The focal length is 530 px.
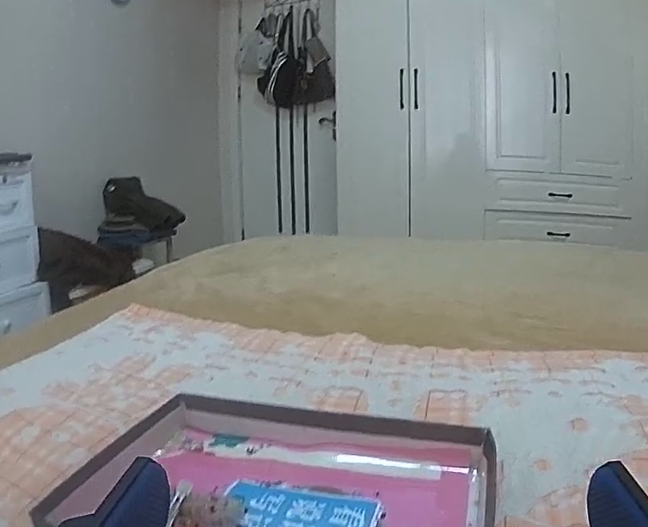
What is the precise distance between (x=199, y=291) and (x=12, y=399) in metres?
0.55

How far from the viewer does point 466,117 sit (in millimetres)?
2634

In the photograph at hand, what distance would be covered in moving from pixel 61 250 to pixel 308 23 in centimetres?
230.5

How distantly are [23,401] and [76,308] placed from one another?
472mm

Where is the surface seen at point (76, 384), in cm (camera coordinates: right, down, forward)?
(-31.6, 14.3, 60.2)

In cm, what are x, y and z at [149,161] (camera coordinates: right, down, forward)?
(-99.4, -59.4, 286.7)

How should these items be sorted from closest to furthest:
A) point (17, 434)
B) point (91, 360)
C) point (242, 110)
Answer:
point (17, 434) → point (91, 360) → point (242, 110)

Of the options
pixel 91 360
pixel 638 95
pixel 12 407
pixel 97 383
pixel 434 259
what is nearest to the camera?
pixel 12 407

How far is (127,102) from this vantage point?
103.36 inches

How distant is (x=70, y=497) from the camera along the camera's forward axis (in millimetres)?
343

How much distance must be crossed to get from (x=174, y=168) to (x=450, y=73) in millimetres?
1691

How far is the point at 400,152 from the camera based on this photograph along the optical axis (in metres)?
2.77

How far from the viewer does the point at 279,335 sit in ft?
2.56

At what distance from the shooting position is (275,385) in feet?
1.97

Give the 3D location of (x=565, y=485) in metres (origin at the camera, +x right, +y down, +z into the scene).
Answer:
(0.194, 0.177, 0.366)

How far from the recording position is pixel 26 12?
5.994ft

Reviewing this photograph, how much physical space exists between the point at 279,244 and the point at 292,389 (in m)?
1.15

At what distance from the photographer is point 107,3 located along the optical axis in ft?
7.65

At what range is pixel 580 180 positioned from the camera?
2502mm

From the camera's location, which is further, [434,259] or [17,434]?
[434,259]

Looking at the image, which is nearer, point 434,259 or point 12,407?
point 12,407

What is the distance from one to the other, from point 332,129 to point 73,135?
5.496 ft

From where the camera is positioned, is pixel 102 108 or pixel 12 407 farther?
pixel 102 108
